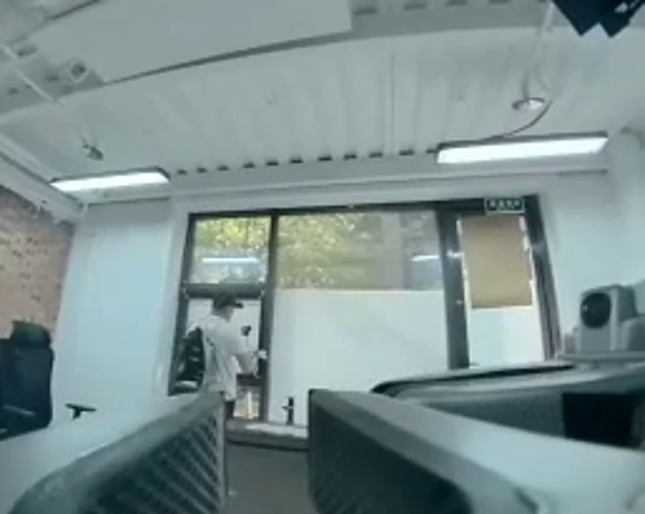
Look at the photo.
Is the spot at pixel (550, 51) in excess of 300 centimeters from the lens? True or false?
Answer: false
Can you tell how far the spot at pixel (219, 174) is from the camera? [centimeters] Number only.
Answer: 362
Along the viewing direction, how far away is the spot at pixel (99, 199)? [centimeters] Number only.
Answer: 385
